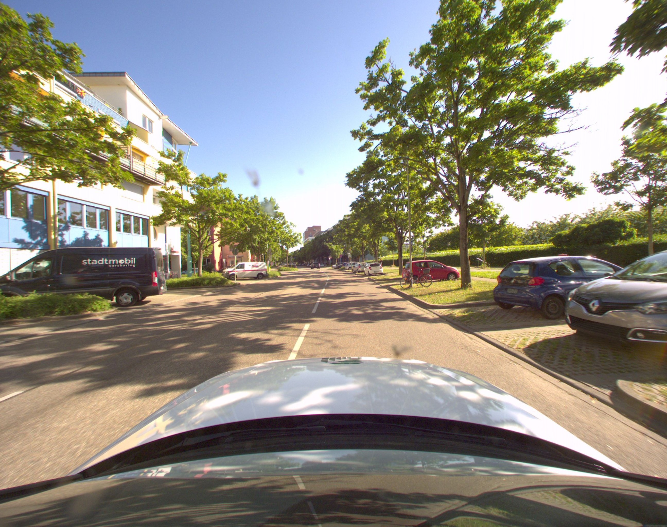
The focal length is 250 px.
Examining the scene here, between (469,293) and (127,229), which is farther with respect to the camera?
(127,229)

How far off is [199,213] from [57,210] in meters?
7.77

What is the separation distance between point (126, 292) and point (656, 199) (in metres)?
24.1

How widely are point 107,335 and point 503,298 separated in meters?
10.3

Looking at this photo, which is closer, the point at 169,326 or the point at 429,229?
the point at 169,326

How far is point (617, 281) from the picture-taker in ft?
14.0

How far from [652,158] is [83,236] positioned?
26.3 metres

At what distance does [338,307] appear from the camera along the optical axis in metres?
8.72

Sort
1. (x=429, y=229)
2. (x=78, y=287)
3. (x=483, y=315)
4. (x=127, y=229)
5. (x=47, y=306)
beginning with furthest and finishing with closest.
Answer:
1. (x=429, y=229)
2. (x=127, y=229)
3. (x=78, y=287)
4. (x=47, y=306)
5. (x=483, y=315)

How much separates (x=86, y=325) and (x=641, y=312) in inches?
488

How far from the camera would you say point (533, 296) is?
6.04 meters

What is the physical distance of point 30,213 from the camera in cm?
1443

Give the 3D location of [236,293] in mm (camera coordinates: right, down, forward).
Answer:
(-5937, 1825, 14592)

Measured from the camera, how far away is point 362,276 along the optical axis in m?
28.3

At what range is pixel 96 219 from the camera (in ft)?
60.5

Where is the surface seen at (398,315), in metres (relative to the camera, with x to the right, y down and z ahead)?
(1.76, 1.53, 7.28)

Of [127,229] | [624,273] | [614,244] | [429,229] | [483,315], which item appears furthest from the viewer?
[429,229]

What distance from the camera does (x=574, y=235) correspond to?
19.2 m

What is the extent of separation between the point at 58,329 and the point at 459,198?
48.4 ft

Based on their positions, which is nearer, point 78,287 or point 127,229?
point 78,287

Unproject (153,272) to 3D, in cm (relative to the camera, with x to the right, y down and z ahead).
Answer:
(-791, 46, 1067)

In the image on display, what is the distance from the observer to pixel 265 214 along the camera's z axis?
30867mm

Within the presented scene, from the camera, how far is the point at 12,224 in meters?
13.6
